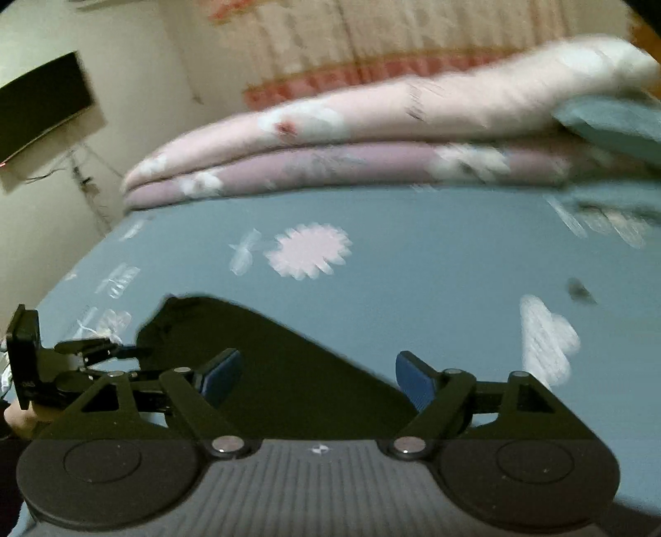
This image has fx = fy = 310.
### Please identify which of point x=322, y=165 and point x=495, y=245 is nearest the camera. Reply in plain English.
Going with point x=495, y=245.

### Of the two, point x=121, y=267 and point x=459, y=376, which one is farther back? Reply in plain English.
Point x=121, y=267 is further.

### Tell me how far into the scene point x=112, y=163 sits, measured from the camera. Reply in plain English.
It's roughly 154.1 centimeters from the lens.

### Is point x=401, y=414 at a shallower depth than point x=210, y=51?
yes

